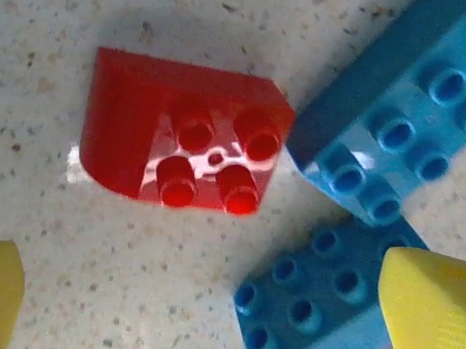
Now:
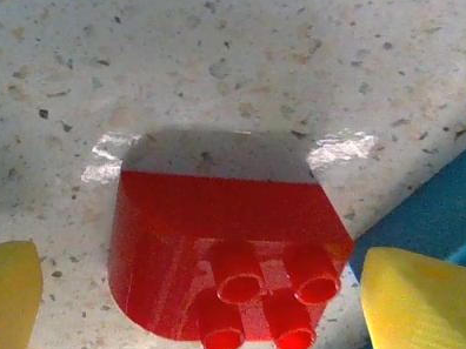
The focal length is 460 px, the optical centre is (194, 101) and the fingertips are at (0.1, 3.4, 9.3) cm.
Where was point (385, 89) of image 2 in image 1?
out of view
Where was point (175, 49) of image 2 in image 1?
out of view
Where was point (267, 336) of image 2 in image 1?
[218, 200]
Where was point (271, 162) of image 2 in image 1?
[206, 35]
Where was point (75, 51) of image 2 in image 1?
out of view
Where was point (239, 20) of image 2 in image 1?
out of view
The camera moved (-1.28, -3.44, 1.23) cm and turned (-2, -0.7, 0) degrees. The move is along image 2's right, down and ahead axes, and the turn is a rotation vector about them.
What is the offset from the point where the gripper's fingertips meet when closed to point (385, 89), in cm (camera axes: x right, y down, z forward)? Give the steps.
In image 1: out of view, so can't triangulate
Estimated depth ≈ 9.8 cm
Right of the camera = (x - centre x) × depth / focal length = (385 - 194) × 9.8 / 460 = 4.1 cm
Down from the camera = (y - centre y) × depth / focal length = (89 - 101) × 9.8 / 460 = -0.3 cm
From the fingertips = (right, down, depth) - fingertips = (4.1, -0.3, 9.8) - (0.1, 3.4, 9.3) = (4.0, -3.7, 0.5) cm
Would closing now pinch that exact spot? no
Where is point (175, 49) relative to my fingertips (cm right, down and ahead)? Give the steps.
In image 1: out of view, so can't triangulate
Estimated depth ≈ 8.8 cm
Right of the camera = (x - centre x) × depth / focal length = (175 - 194) × 8.8 / 460 = -0.4 cm
Down from the camera = (y - centre y) × depth / focal length = (49 - 101) × 8.8 / 460 = -1.0 cm
From the fingertips = (right, down, depth) - fingertips = (-0.4, -1.0, 8.8) - (0.1, 3.4, 9.3) = (-0.5, -4.4, -0.5) cm
Would closing now pinch that exact spot? no
